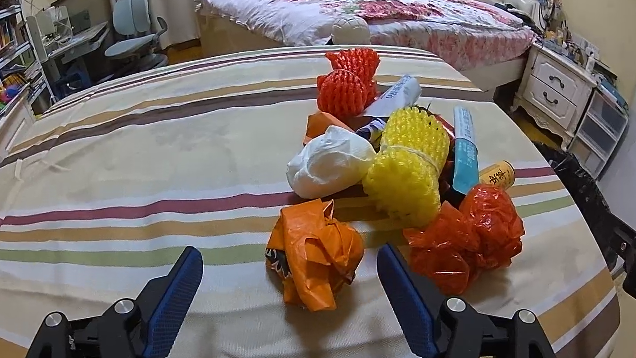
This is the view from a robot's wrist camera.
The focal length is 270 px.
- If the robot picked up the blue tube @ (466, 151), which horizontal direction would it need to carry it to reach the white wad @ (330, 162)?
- Left.
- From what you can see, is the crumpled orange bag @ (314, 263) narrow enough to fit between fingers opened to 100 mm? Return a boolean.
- True
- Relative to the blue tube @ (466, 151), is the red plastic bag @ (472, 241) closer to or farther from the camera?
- Closer.
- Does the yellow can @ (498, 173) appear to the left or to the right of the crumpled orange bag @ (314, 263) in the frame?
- Right.
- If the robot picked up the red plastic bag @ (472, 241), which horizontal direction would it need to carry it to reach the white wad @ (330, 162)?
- Left.
